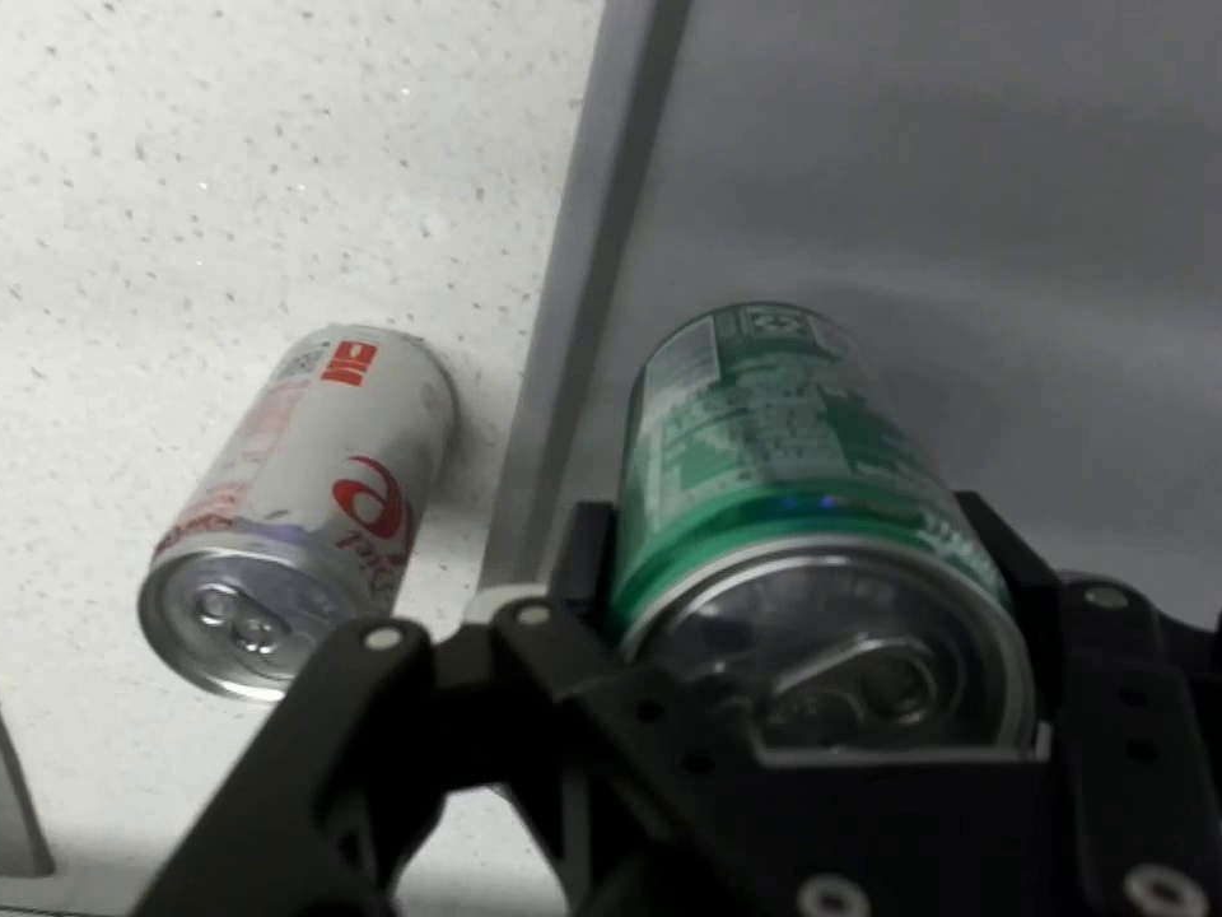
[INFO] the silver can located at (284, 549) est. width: 5.4 cm
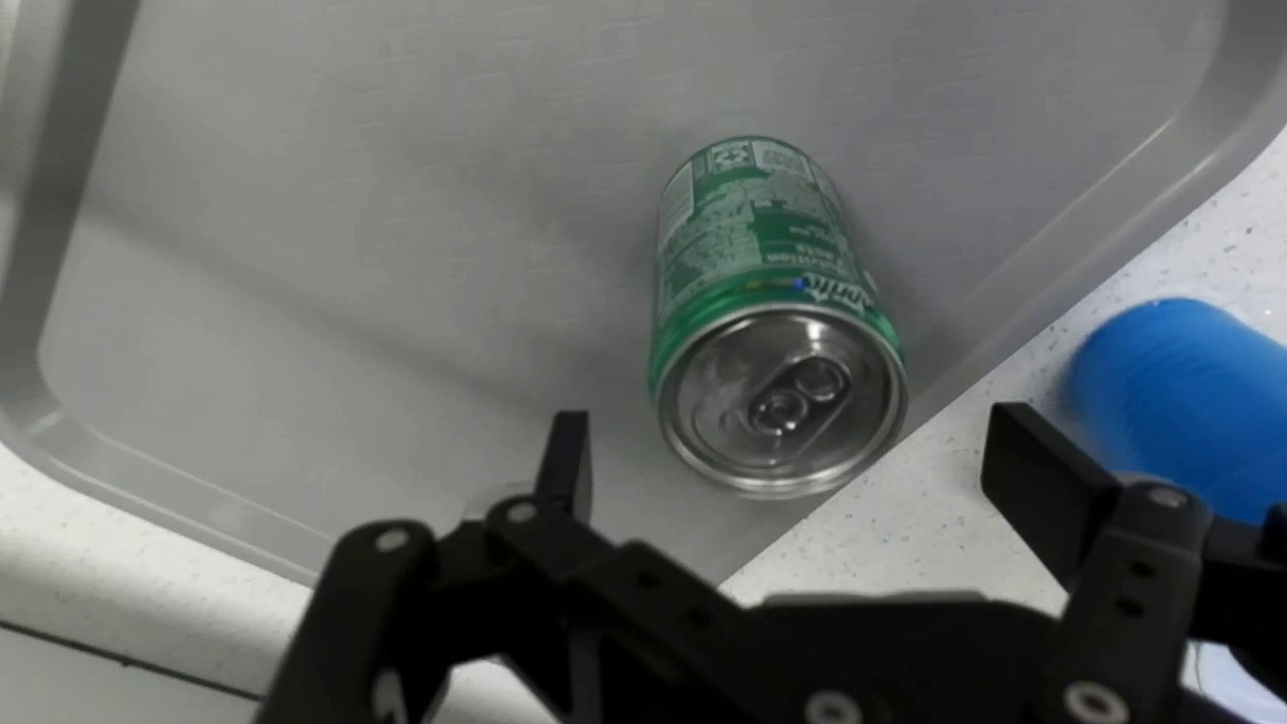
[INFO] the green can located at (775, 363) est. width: 5.3 cm
